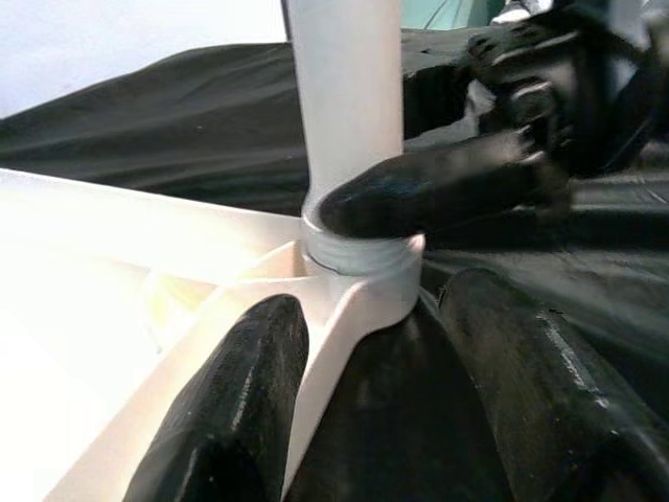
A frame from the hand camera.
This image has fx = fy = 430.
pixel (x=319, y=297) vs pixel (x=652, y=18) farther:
pixel (x=319, y=297)
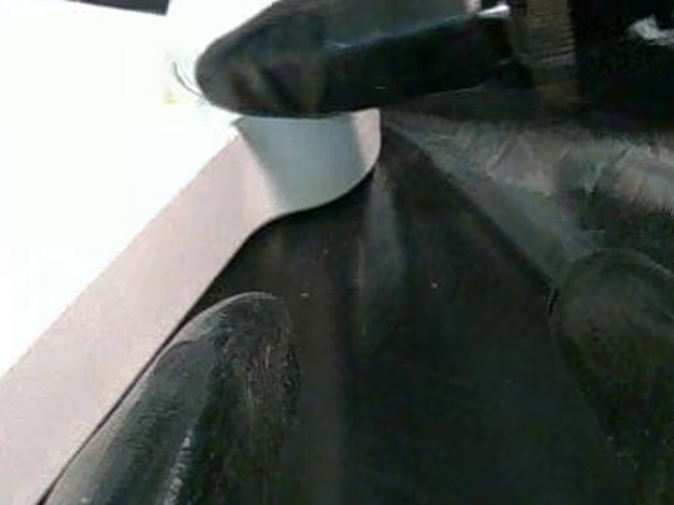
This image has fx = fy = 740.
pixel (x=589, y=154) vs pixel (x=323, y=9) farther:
pixel (x=589, y=154)
